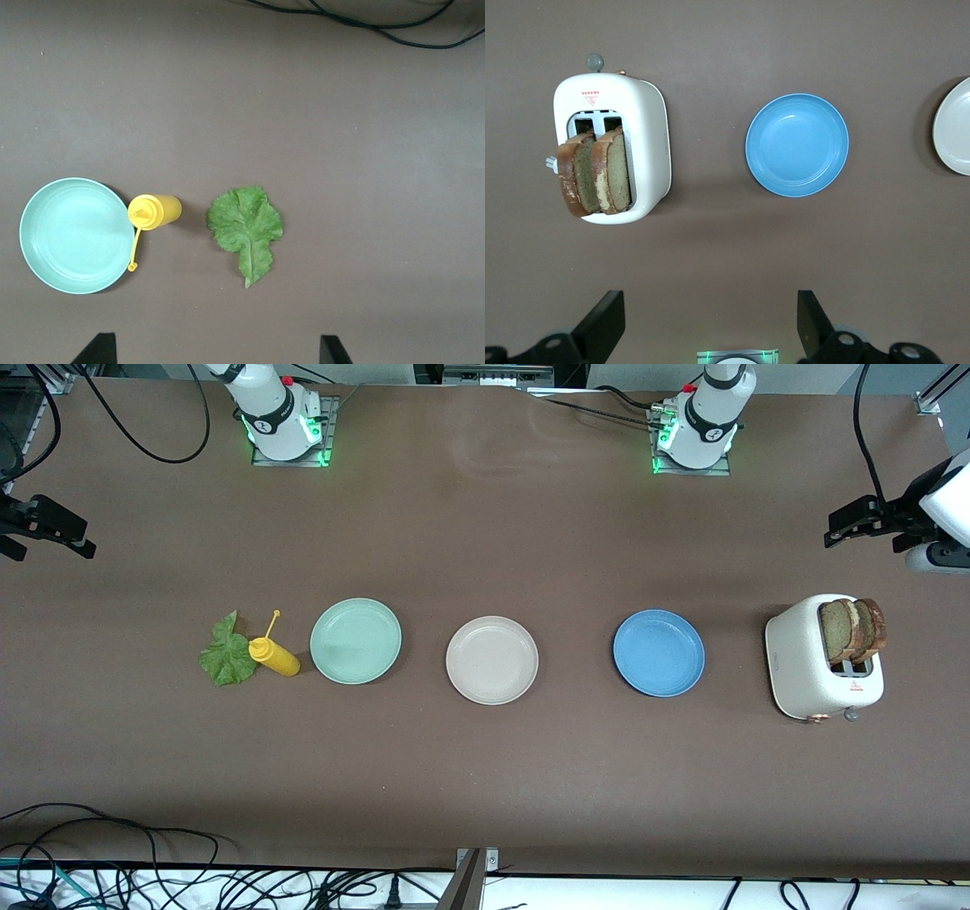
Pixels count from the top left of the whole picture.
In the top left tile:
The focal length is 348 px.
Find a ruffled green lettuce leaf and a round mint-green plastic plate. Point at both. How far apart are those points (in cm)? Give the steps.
Ruffled green lettuce leaf: at (244, 229), depth ≈ 58.4 cm
Round mint-green plastic plate: at (76, 235), depth ≈ 60.1 cm
Offset across the image ≈ 29.2 cm
Depth offset = 60.1 - 58.4 = 1.7 cm
Total distance = √(offset across the image² + depth offset²) = √(29.2² + 1.7²) = 29.2 cm
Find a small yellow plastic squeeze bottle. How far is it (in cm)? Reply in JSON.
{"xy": [154, 213], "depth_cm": 44.5}
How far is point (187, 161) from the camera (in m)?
0.590
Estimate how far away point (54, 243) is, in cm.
60.2
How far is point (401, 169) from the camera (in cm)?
57.7
